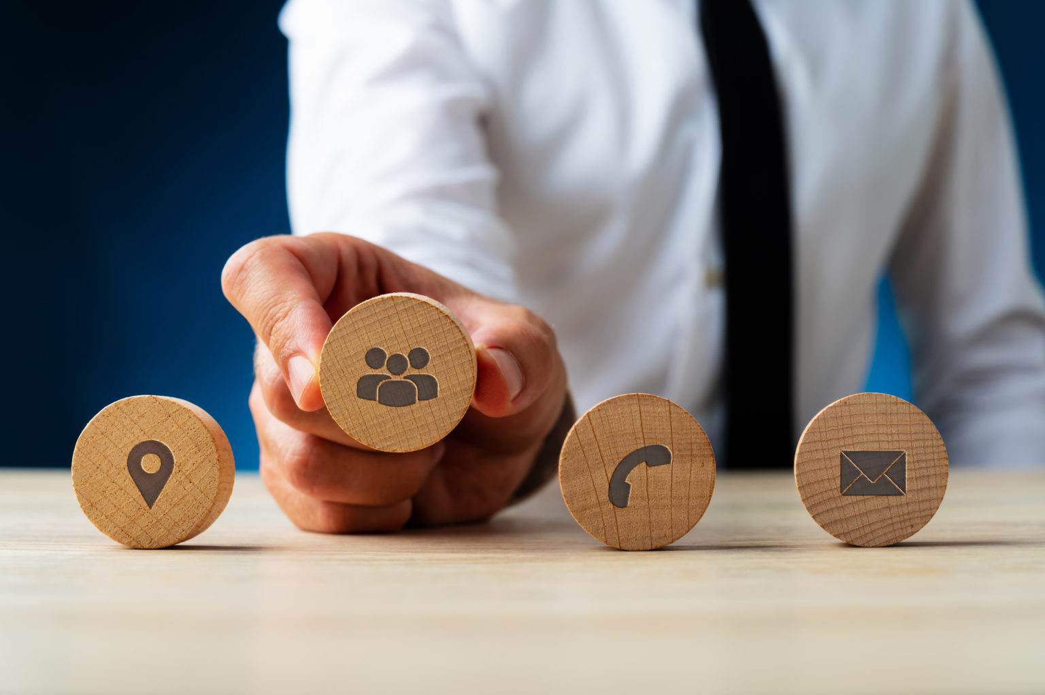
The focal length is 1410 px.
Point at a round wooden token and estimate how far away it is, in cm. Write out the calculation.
Position in the image: (152, 471)
Opposite edges: (72, 473), (233, 469)
Span in pixels = √((233 - 72)² + (473 - 469)²) = 161 px
Real span ≈ 4.3 cm
Distance = focal length × real span / span in pixels = 1410 × 4.3 / 161 = 37.7 cm
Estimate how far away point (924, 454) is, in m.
0.38
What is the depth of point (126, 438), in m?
0.38
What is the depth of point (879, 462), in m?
0.38
